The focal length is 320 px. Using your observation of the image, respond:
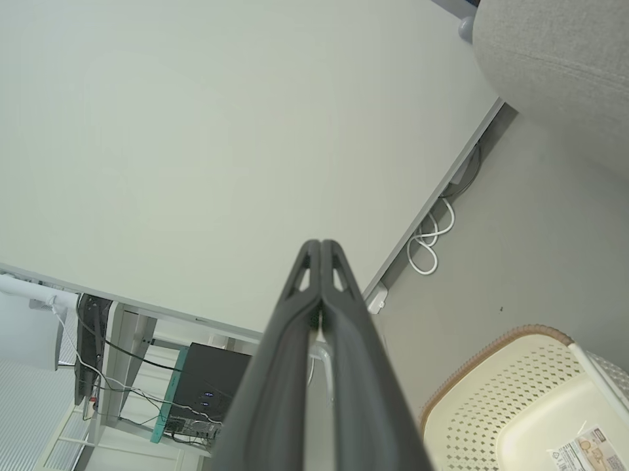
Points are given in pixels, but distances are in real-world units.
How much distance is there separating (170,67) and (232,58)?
12.0 cm

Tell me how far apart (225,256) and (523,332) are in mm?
686

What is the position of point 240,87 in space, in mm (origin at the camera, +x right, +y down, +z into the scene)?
(-146, -291, 625)

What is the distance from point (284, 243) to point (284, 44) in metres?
0.45

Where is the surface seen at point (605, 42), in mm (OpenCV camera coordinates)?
(182, -122, 183)

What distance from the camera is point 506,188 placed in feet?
2.18

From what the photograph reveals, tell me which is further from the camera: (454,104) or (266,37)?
(454,104)

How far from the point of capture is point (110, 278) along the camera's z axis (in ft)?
2.84

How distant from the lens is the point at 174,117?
25.55 inches

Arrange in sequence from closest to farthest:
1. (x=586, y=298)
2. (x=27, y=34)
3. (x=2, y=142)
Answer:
(x=586, y=298) < (x=27, y=34) < (x=2, y=142)

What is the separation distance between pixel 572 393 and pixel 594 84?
423 mm

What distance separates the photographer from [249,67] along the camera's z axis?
1.991 feet

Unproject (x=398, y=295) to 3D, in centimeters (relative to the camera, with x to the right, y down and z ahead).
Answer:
(24.2, 17.4, 92.2)

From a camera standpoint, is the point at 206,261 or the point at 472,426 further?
the point at 206,261

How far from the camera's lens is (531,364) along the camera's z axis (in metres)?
0.41

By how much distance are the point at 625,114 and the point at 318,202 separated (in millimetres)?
620

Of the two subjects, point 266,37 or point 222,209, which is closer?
point 266,37

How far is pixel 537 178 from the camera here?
23.60 inches

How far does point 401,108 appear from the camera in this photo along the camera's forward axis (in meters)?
0.66

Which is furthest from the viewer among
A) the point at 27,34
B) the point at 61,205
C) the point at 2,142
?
the point at 61,205

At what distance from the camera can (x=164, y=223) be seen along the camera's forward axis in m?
0.78

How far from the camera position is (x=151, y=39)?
57.2 cm

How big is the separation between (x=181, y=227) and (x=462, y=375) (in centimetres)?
67.7
